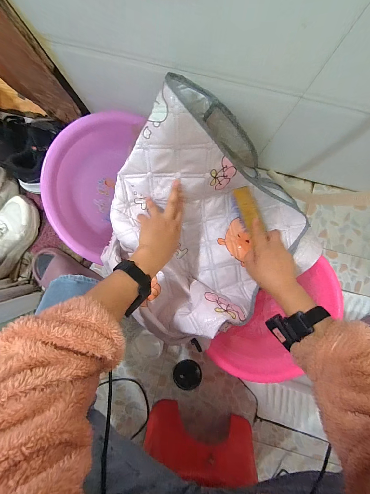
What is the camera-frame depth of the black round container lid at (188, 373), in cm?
66.4
